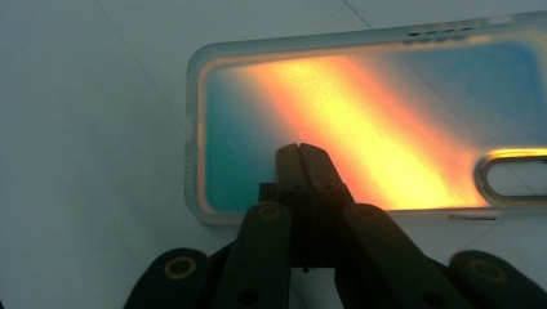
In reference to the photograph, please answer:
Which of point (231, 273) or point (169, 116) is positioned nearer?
point (231, 273)

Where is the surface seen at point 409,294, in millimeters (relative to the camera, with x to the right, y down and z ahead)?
(23, 23, 46)

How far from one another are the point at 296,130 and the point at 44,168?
0.120m

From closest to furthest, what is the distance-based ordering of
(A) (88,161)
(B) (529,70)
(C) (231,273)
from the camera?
(C) (231,273) → (B) (529,70) → (A) (88,161)

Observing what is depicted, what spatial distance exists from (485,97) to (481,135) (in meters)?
0.016

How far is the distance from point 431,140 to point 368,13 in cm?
6.2

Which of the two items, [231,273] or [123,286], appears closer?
[231,273]

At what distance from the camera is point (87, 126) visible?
132 millimetres

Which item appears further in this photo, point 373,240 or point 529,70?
point 529,70

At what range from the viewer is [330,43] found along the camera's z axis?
12.2 cm

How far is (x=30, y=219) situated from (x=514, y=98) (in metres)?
0.213

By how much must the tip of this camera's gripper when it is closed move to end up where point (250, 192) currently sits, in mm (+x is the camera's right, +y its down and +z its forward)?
(-18, 9, 4)

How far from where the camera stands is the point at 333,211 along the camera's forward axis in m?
0.076

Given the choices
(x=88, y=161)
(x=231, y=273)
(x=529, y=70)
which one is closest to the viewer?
(x=231, y=273)

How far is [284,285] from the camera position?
0.159 ft

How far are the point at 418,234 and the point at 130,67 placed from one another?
14.6 cm

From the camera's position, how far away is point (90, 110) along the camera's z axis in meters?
0.133

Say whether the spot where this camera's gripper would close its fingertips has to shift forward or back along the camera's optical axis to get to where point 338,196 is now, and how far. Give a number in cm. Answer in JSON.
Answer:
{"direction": "back", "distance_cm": 3.6}

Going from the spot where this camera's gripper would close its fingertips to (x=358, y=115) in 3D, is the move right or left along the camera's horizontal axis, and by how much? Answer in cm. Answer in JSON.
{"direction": "right", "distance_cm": 2.6}

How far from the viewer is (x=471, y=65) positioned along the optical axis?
11.2 centimetres

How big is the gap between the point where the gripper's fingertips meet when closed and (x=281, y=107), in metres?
0.028

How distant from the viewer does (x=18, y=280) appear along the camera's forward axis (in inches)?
4.89

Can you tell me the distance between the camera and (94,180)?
5.00 inches

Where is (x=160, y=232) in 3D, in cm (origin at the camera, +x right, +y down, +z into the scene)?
(-4.8, 3.3, 11.9)

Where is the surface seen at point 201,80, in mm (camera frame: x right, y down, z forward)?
(-32, -34, 128)

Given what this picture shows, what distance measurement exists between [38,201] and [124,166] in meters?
0.045

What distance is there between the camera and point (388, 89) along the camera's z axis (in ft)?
0.379
